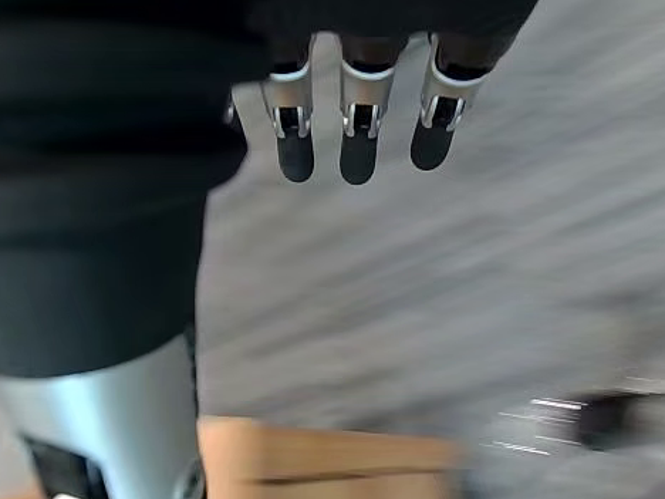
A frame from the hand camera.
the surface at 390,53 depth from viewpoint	0.142 m.
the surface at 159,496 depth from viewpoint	0.094 m.
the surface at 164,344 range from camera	0.083 m.
